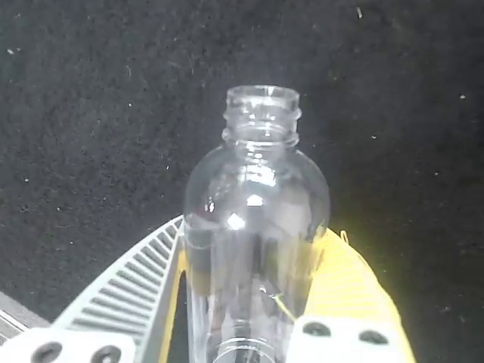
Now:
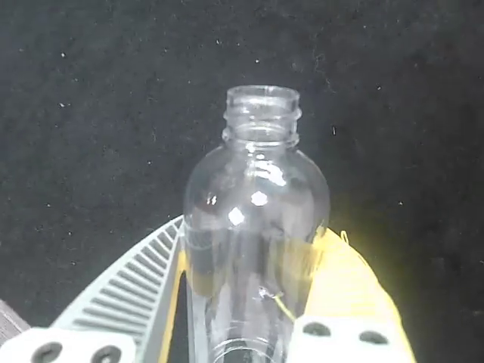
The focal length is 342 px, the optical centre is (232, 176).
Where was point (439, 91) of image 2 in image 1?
out of view
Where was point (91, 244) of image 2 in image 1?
[86, 216]
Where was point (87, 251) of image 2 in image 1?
[82, 225]
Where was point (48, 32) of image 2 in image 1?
out of view
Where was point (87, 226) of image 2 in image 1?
[76, 196]
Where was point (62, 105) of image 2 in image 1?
[12, 53]
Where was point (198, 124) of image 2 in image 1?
[178, 41]
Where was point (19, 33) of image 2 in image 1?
out of view
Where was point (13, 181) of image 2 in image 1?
out of view
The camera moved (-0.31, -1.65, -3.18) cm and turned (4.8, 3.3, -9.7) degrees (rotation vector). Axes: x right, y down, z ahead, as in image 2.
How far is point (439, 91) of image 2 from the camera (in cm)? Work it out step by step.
In image 1: out of view, so can't triangulate
Depth by eye ~ 14.0 cm
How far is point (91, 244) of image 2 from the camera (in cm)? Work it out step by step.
In image 1: (86, 216)
Lens distortion: small
With the camera's turn undone = (86, 216) rotated by (-4.8, -3.3, 9.7) degrees = (53, 219)
Shift in x = 53 - 91 = -38 px
Pixels from centre = 53 - 232 = -179 px
Depth = (focal length * move right - pixels from centre * move ahead) / shift = (342 * (-0.31) - (-179) * (-3.18)) / (-38) = (-106.02 - 569.22) / (-38) = -675.24 / (-38) = 17.8 cm
